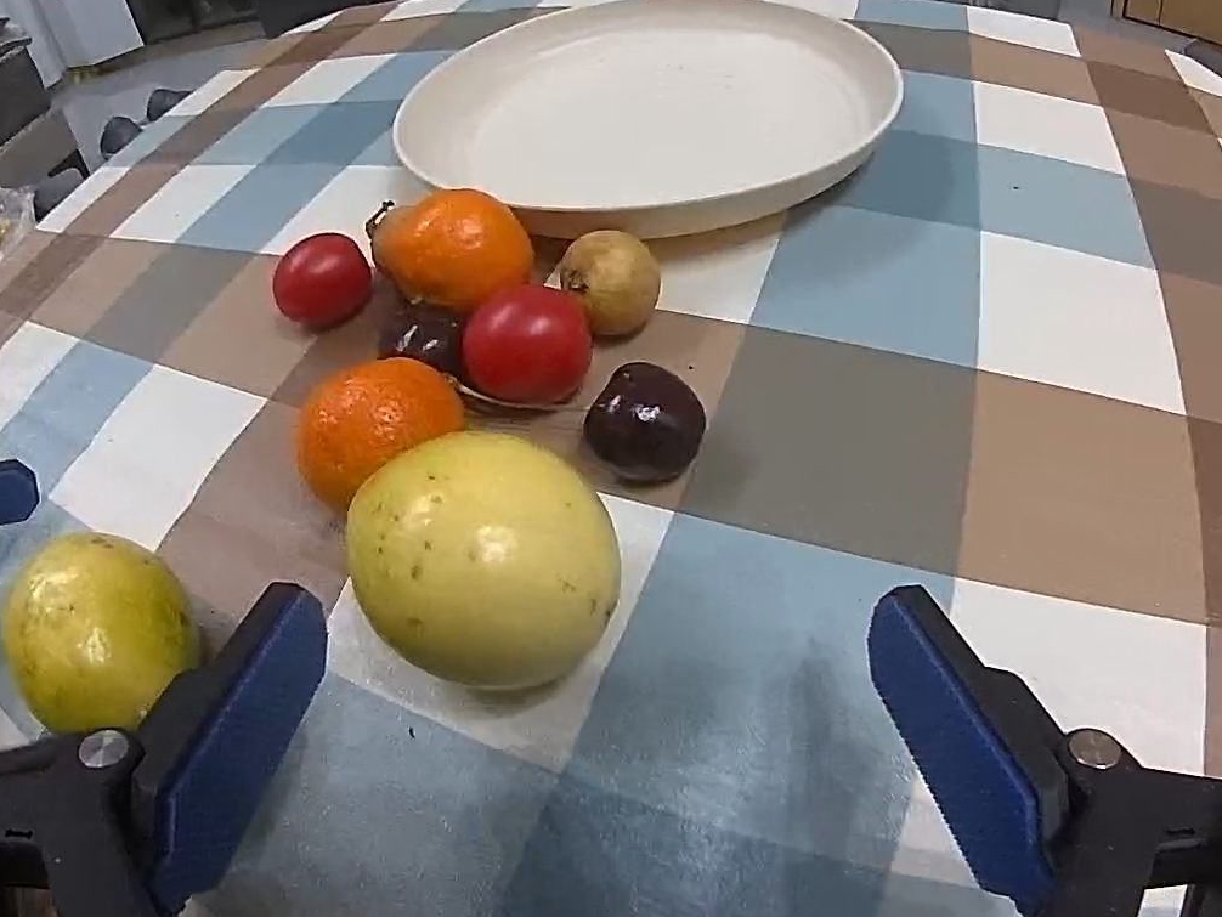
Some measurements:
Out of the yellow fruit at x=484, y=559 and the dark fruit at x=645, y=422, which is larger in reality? yellow fruit
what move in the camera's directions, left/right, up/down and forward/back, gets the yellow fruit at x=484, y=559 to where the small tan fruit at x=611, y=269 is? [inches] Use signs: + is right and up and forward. 0.8, 2.3, 3.1
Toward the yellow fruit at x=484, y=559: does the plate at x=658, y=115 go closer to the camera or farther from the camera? closer
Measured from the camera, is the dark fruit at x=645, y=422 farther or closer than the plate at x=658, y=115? closer
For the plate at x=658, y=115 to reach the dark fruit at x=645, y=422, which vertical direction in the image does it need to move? down
